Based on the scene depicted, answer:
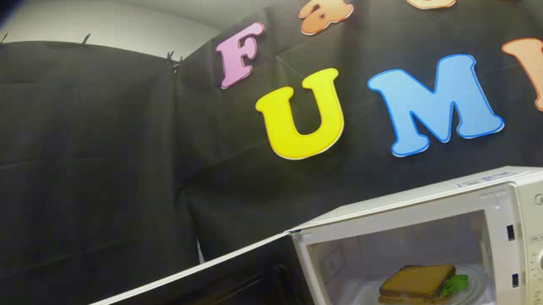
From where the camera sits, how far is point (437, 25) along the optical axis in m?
0.689

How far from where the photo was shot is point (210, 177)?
44.55 inches

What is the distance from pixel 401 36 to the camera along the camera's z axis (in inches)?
29.73

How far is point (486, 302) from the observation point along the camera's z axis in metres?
0.245

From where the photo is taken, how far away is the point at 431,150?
0.662 m

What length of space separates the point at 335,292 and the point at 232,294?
0.225m

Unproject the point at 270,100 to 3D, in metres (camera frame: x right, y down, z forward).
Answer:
(-0.010, -0.219, 1.015)

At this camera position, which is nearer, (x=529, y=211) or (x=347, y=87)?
(x=529, y=211)

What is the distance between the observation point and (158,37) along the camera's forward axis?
1925 mm

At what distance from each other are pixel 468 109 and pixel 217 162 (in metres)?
0.913

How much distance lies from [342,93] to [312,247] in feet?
2.003

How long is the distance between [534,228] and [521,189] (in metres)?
0.054

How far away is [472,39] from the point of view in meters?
0.617

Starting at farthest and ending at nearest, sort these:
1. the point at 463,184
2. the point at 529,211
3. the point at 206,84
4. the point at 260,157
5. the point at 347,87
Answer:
the point at 206,84, the point at 260,157, the point at 347,87, the point at 463,184, the point at 529,211

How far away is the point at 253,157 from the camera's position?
1021 millimetres

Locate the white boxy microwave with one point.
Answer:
[535, 256]

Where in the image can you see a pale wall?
[102,23]

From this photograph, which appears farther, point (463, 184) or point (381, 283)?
point (381, 283)

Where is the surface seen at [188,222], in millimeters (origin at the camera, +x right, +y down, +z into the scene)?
(-373, 322, 1146)
